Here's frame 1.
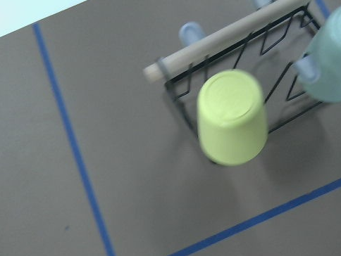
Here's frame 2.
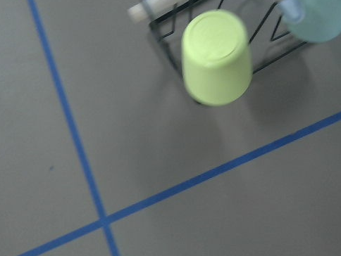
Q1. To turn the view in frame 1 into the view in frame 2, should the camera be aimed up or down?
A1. down

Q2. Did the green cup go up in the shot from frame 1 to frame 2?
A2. yes

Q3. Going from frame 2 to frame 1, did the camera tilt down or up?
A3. up

